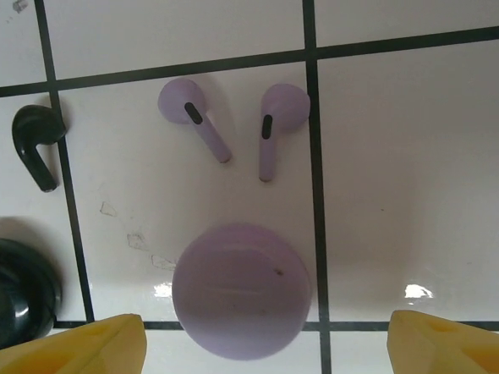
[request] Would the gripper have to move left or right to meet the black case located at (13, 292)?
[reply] Left.
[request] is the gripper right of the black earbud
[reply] Yes.
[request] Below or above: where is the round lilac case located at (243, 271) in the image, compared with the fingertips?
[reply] Above.
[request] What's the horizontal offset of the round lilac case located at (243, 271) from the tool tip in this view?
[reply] Left by 0.007 m.
